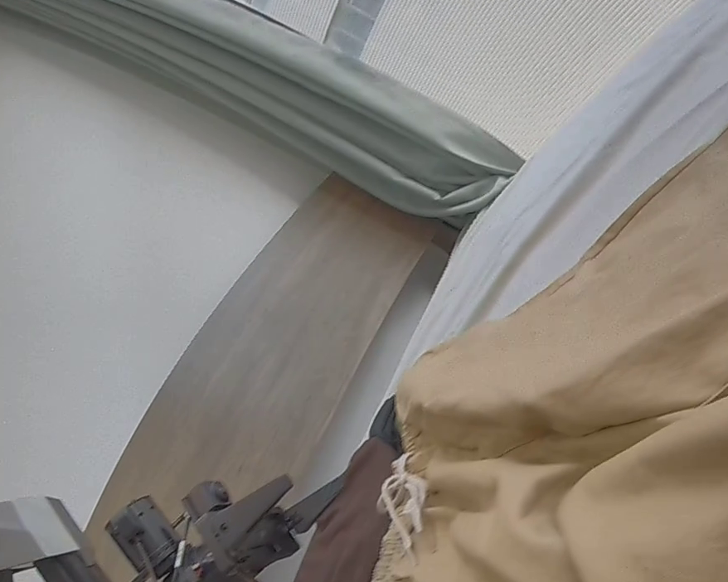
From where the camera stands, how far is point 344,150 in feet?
4.47

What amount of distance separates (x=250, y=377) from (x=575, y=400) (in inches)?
38.48

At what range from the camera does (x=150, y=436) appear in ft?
3.12

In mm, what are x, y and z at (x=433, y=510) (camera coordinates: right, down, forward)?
(50, 184, 334)

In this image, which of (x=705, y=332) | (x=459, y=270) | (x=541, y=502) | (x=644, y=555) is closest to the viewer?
(x=644, y=555)

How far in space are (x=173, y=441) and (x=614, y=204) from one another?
0.97 metres

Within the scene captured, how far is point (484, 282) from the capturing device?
2.363 ft

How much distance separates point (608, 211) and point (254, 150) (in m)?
1.36

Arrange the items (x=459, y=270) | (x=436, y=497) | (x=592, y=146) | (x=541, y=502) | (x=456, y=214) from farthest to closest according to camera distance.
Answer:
(x=456, y=214), (x=459, y=270), (x=592, y=146), (x=436, y=497), (x=541, y=502)

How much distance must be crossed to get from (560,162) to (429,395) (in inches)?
24.23

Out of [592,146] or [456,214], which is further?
[456,214]

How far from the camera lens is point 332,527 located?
529 millimetres

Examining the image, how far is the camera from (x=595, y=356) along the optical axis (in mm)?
177

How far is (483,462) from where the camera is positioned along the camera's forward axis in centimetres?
24.1

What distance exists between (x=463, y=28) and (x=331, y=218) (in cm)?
65.1

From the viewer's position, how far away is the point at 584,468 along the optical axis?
6.77 inches

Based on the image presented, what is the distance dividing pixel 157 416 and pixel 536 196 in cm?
92.4

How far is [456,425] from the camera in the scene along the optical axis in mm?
297

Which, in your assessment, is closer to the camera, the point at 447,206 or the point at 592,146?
the point at 592,146

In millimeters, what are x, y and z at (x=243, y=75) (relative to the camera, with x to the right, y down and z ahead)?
(-397, -660, 1373)

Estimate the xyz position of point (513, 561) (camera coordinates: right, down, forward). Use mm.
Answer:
(58, 115, 151)

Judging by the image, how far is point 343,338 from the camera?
1172mm

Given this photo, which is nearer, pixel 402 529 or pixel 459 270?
pixel 402 529
